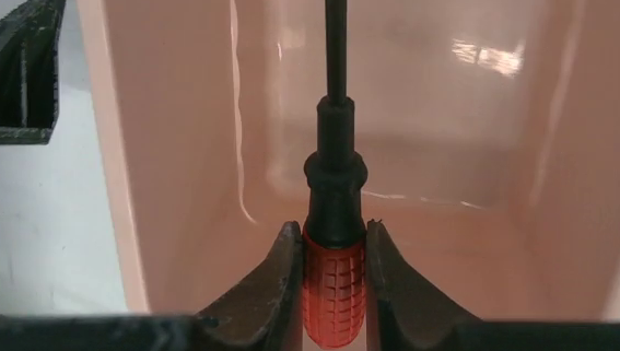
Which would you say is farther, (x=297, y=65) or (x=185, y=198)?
(x=297, y=65)

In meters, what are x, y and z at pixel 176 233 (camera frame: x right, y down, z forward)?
(-0.067, 0.029, 0.242)

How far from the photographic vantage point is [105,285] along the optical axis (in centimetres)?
42.9

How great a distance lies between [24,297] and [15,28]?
0.967ft

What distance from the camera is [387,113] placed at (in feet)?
0.986

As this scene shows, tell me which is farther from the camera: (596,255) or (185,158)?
(185,158)

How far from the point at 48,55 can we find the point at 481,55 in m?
0.257

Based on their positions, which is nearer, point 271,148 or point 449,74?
point 449,74

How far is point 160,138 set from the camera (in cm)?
22.1

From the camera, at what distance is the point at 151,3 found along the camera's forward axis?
0.204 metres

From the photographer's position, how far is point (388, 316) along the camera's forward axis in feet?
0.251

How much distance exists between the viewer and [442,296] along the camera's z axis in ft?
0.275

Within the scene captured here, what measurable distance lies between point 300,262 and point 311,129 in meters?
0.218

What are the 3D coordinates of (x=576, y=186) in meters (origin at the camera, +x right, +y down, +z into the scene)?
(0.125, 0.005, 0.212)

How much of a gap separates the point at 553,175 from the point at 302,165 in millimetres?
161

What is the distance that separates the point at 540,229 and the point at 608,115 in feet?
0.277

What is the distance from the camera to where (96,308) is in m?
0.442

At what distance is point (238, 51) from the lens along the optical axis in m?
0.288

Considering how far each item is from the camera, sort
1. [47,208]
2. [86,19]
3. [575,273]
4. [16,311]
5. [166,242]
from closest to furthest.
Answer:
[86,19] → [575,273] → [166,242] → [47,208] → [16,311]

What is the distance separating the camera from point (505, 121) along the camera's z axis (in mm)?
284

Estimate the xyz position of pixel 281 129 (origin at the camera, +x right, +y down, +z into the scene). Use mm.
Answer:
(-19, -31, 323)

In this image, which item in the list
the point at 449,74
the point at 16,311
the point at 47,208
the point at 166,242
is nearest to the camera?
the point at 166,242

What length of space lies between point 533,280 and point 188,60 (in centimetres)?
21.5
